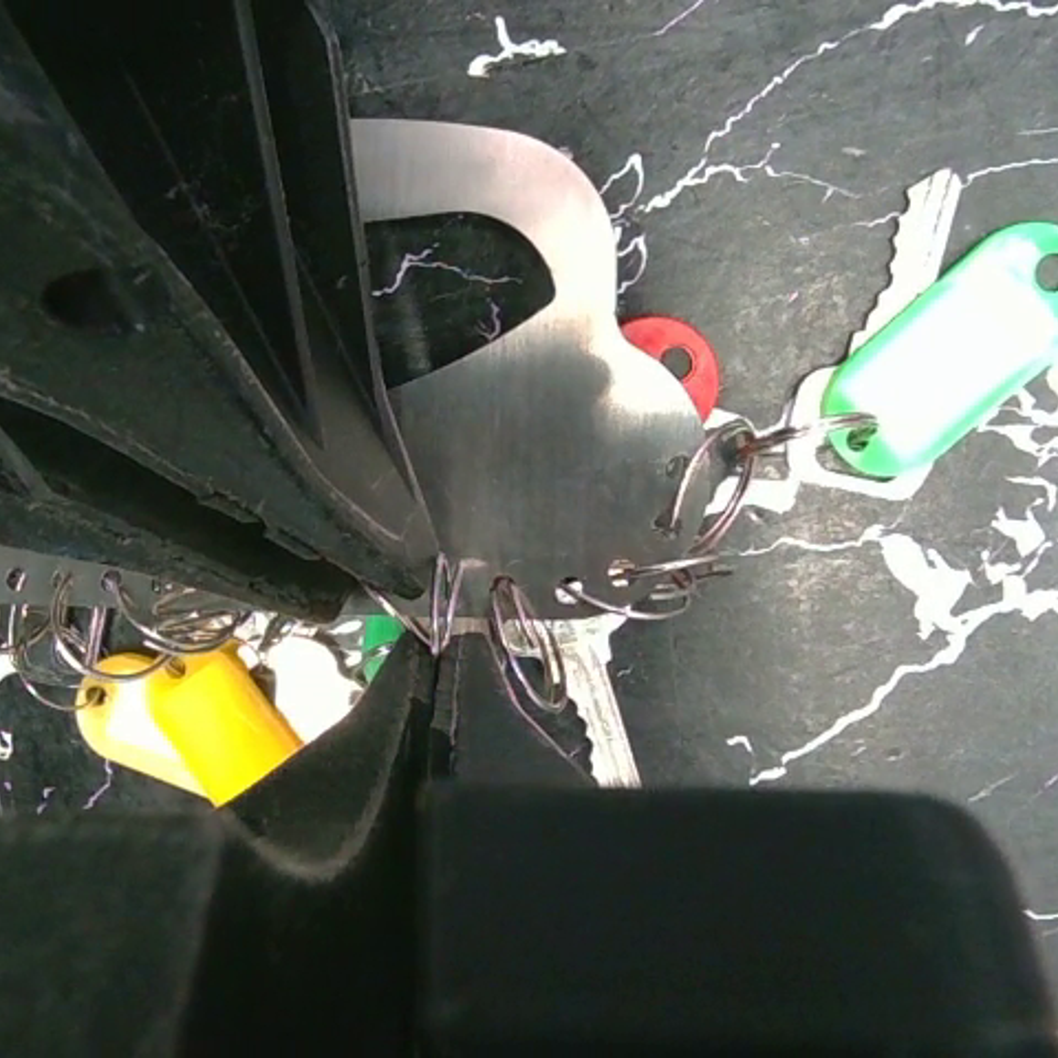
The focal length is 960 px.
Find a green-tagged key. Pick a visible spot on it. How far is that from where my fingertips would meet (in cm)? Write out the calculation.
Where the fingertips would meet: at (440, 652), depth ~ 14.9 cm
Green-tagged key: at (999, 318), depth ~ 15.2 cm
Ahead = object depth - fingertip depth = 15.2 - 14.9 = 0.3 cm
Right of the fingertips ~ 8.9 cm
Down from the fingertips ~ -5.3 cm
Total distance = sqrt(ahead**2 + right**2 + down**2) = sqrt(0.3**2 + 8.9**2 + (-5.3)**2) = 10.4 cm
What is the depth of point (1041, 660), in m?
0.16
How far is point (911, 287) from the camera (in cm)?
15.4
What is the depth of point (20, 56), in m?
0.06
